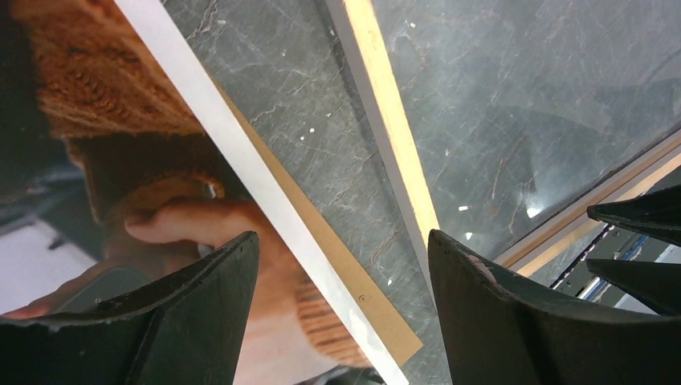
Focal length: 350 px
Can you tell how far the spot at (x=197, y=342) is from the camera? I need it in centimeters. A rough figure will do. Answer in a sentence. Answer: Along the camera's viewing axis, the spot at (x=197, y=342) is 9 cm out.
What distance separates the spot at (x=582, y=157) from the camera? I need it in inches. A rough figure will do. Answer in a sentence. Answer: The spot at (x=582, y=157) appears at a camera distance of 12 in.
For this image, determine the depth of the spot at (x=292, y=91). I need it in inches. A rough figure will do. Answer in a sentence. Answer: The spot at (x=292, y=91) has a depth from the camera of 8 in.
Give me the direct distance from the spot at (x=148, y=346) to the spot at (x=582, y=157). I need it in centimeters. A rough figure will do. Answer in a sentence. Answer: The Euclidean distance from the spot at (x=148, y=346) to the spot at (x=582, y=157) measures 36 cm.
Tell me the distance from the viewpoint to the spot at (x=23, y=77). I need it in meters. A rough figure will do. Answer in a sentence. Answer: The camera sees the spot at (x=23, y=77) at a depth of 0.15 m.
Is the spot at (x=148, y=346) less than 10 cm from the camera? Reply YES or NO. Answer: YES
